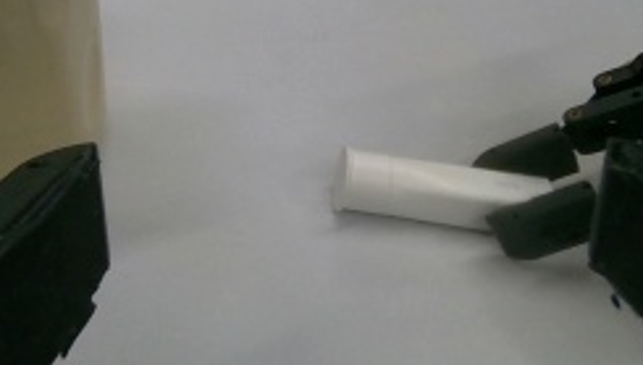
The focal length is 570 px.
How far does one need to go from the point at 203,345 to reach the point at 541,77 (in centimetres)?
26.3

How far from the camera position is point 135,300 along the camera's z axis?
0.636 ft

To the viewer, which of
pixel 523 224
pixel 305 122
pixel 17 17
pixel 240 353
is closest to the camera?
pixel 17 17

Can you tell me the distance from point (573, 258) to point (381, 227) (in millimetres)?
80

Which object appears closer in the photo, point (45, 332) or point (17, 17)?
point (45, 332)

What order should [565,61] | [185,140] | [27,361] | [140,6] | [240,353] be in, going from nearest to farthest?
[27,361], [240,353], [185,140], [140,6], [565,61]

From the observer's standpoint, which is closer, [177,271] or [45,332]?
[45,332]

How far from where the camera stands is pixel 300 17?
0.355 meters

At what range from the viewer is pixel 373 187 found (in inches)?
8.90

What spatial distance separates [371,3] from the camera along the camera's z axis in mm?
385

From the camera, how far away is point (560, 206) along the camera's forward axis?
0.212 m

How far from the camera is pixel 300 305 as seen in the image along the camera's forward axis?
0.671ft

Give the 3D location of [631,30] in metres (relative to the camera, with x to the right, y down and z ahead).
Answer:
(0.226, -0.112, 0.420)

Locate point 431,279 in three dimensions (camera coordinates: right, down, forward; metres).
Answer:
(0.041, 0.036, 0.223)

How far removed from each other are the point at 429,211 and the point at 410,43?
15.5 centimetres

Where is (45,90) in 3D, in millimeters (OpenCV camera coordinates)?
(-84, -28, 167)

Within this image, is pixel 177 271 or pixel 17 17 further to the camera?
pixel 177 271

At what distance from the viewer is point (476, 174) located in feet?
0.778

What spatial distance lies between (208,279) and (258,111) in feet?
0.335

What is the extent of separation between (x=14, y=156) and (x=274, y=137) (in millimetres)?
119

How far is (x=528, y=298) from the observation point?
22.5 cm

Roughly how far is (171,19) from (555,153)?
0.727 feet

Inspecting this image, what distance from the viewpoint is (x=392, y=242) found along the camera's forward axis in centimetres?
23.3
